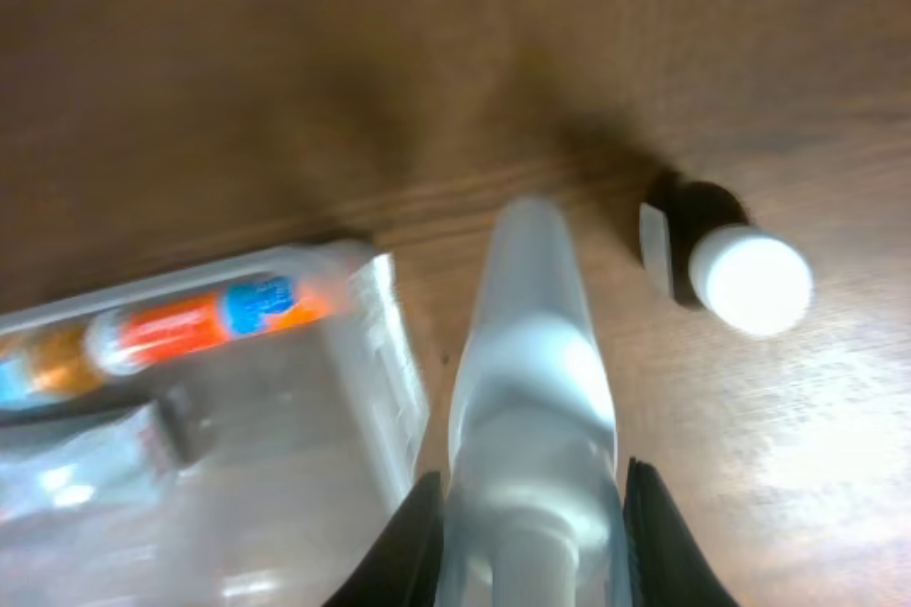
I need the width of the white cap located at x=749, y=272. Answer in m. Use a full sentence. The breadth of the white cap located at x=749, y=272 is about 0.038 m.
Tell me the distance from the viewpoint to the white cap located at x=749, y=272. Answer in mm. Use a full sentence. The camera sees the white cap located at x=749, y=272 at a depth of 166 mm.
